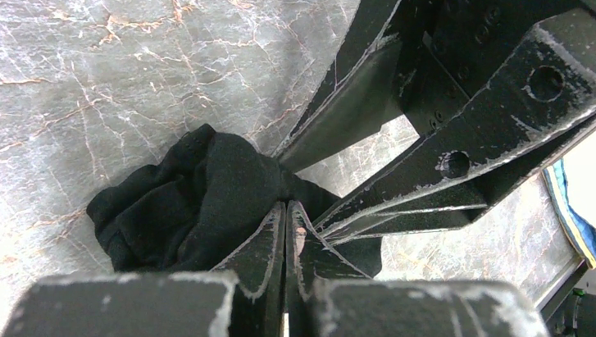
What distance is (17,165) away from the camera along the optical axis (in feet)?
0.403

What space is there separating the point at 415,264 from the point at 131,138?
0.657 feet

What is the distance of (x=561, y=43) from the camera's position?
76 millimetres

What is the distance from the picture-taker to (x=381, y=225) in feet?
0.492

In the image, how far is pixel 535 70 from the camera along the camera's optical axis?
0.269 feet

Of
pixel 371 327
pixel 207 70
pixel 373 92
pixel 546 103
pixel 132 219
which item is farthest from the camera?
pixel 207 70

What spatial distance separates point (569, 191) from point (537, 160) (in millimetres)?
363

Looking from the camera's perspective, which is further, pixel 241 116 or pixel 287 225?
pixel 241 116

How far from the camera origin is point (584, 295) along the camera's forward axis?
0.381 meters

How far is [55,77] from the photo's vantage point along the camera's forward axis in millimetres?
131

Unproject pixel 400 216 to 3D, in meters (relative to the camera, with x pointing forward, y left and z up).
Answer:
(0.152, -0.043, -0.021)

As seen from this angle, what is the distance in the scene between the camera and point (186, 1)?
6.43 inches

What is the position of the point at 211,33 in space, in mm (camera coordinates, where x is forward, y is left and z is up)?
(170, 42, 65)

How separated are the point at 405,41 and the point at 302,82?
80mm

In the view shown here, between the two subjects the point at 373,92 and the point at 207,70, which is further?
the point at 207,70

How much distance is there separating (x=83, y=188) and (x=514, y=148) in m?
0.146

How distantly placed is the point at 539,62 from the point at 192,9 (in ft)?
0.472

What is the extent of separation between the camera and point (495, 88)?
0.092 metres

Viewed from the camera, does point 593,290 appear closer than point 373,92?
No

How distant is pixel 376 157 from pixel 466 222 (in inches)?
3.46

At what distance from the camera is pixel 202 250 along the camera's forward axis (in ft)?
0.352

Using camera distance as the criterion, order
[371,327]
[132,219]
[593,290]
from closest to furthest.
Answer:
[371,327]
[132,219]
[593,290]

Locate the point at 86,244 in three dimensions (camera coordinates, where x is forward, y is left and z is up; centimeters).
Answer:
(13.4, 8.2, -2.9)
